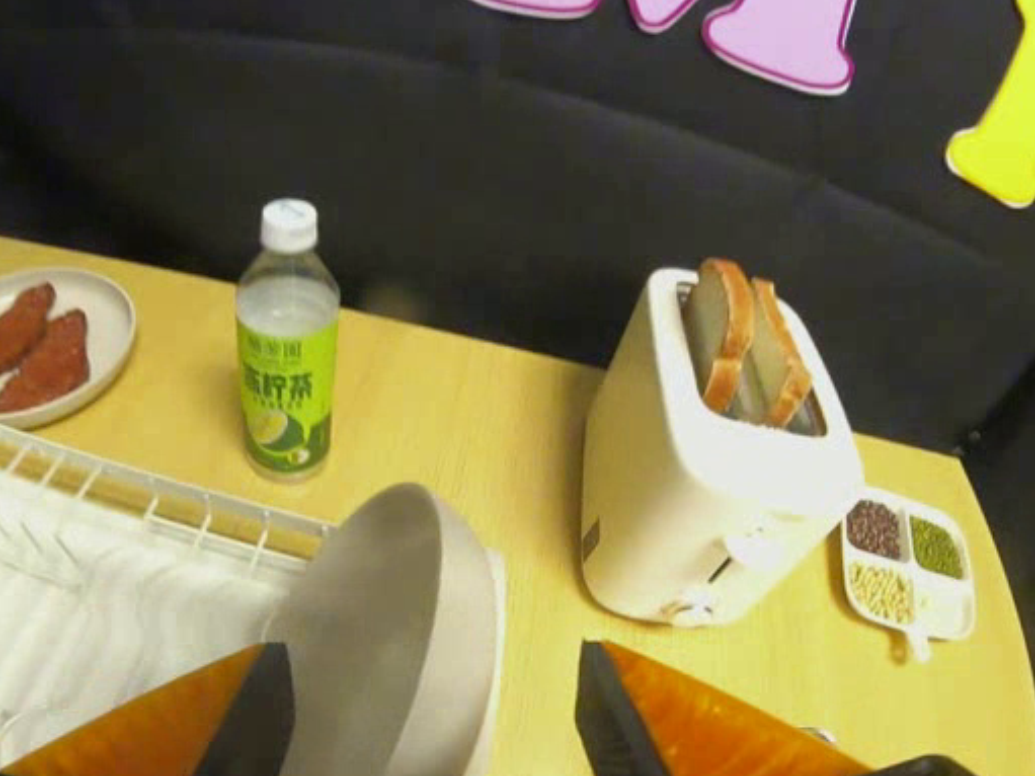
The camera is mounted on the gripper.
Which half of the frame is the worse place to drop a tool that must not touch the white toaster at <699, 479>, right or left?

Right.

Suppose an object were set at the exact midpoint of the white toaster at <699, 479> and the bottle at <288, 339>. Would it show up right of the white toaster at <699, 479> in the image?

No.

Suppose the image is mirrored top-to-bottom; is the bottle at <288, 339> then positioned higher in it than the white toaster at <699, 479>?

No.

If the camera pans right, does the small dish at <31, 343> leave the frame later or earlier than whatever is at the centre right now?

Earlier.

